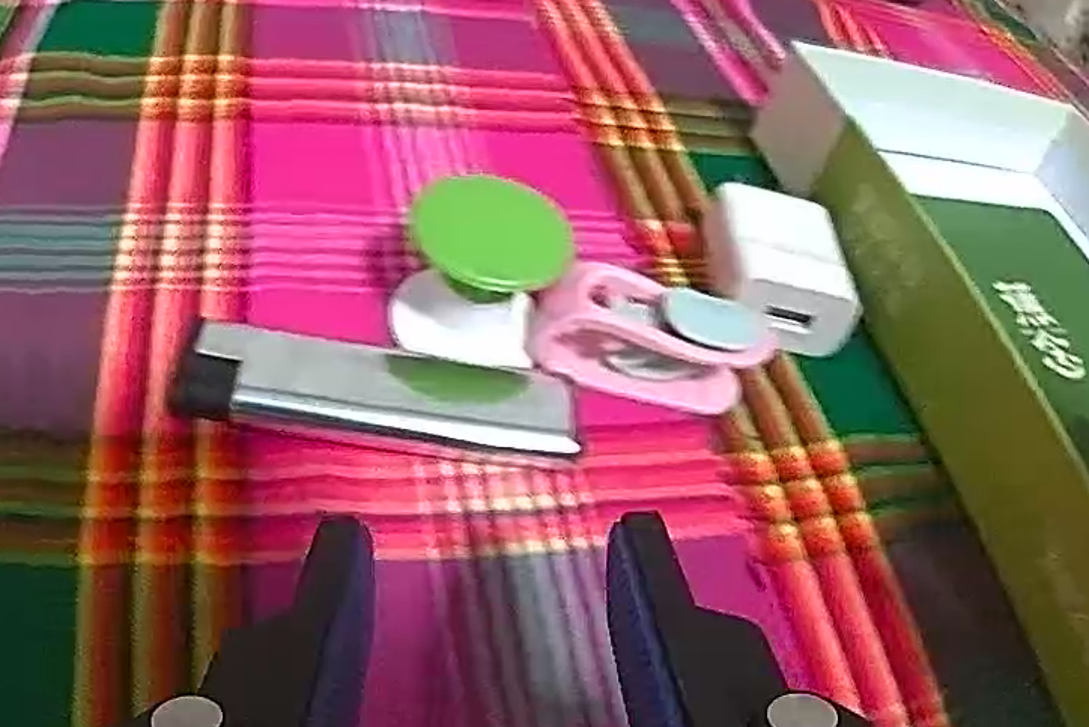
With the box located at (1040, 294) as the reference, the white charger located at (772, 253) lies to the left in the picture.
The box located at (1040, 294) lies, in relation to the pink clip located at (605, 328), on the right side of it in the image.
